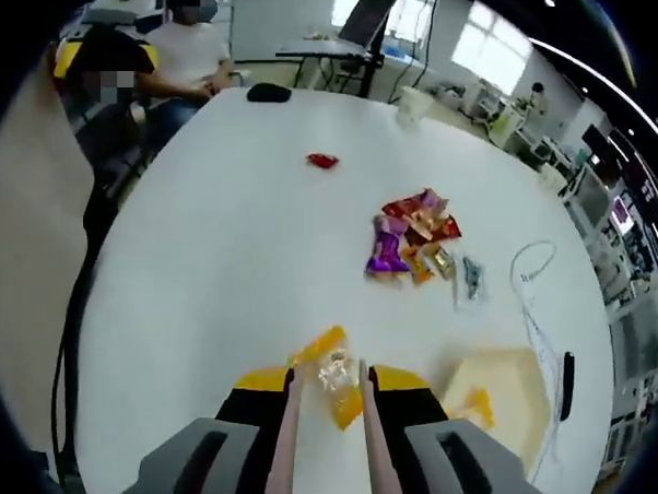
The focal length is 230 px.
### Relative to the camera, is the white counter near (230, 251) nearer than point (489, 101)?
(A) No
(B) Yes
B

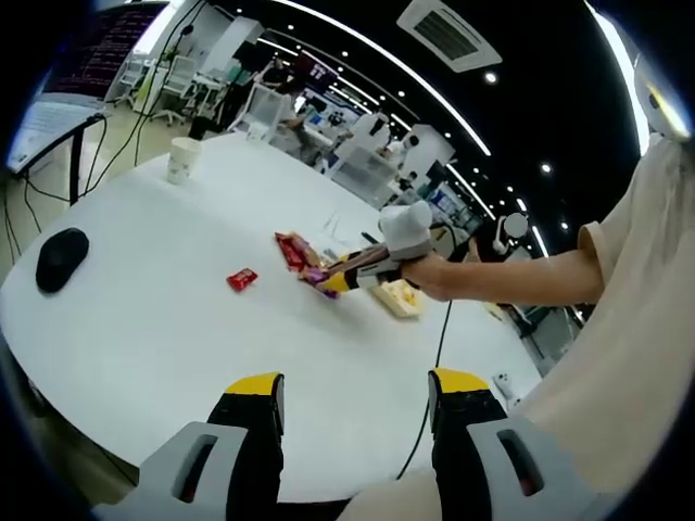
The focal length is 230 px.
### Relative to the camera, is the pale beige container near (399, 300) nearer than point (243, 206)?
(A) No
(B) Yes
A

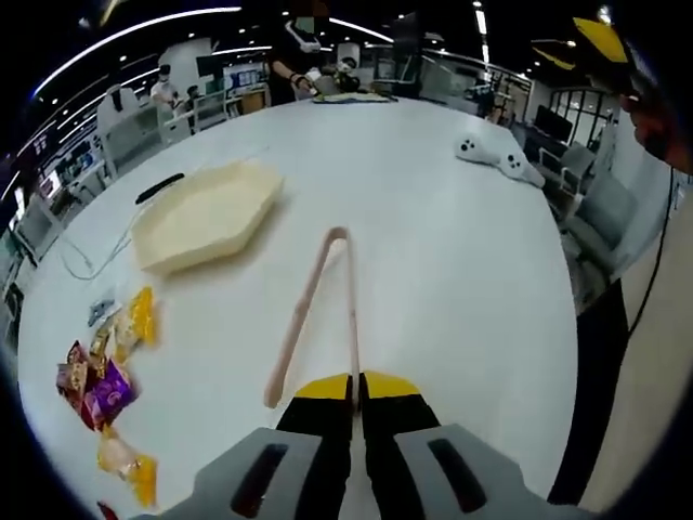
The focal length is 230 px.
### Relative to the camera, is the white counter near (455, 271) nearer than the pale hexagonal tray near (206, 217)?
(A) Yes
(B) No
A

